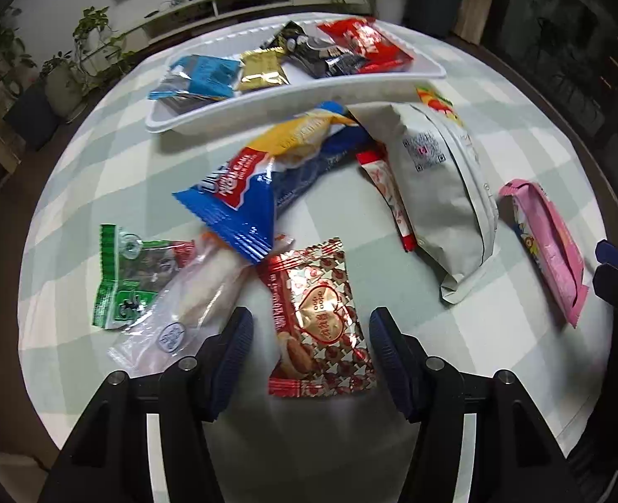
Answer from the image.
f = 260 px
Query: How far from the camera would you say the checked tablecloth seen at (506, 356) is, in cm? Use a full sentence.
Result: The camera sees the checked tablecloth seen at (506, 356) at a depth of 10.6 centimeters.
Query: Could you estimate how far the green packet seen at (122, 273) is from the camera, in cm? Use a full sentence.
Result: From the lens, the green packet seen at (122, 273) is about 11.6 centimeters away.
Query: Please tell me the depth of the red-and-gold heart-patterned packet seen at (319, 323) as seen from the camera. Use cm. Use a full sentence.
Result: The picture puts the red-and-gold heart-patterned packet seen at (319, 323) at a depth of 10.5 centimeters.
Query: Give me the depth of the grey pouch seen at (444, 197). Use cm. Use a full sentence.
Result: The grey pouch seen at (444, 197) sits 10.0 centimeters from the camera.
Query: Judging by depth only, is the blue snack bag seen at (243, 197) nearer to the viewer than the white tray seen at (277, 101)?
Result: yes
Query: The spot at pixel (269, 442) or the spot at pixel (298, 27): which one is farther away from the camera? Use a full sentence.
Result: Between the spot at pixel (269, 442) and the spot at pixel (298, 27), the more distant from the lens is the spot at pixel (298, 27).
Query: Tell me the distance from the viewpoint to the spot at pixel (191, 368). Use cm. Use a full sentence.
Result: The camera is separated from the spot at pixel (191, 368) by 7.0 centimeters.
